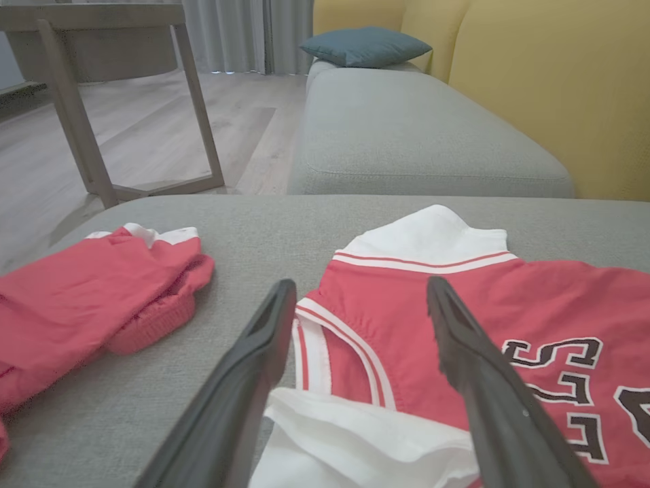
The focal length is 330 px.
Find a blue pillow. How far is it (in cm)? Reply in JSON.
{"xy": [370, 46], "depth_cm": 148.2}
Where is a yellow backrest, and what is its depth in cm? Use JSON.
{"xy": [645, 85], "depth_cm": 53.9}
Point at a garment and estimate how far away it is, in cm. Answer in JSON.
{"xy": [98, 298], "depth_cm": 21.5}
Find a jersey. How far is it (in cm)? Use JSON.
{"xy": [648, 354], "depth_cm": 22.2}
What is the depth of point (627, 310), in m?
0.250
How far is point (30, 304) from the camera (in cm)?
20.1
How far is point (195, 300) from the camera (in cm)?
25.8
